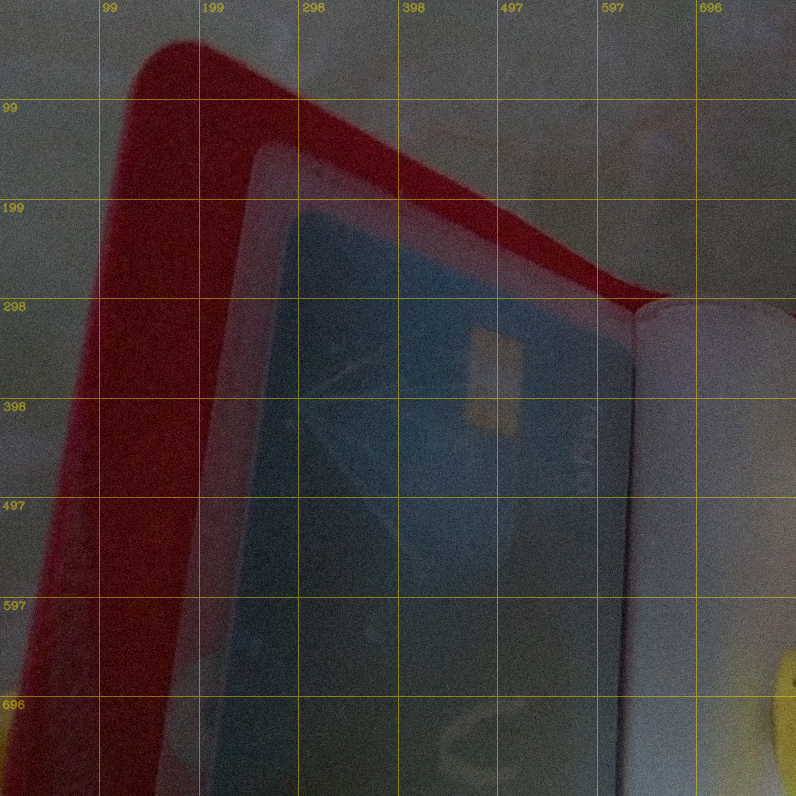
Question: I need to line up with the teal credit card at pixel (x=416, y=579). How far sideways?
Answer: 0.3in left.

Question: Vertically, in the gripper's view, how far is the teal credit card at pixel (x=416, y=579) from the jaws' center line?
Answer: 0.9in up.

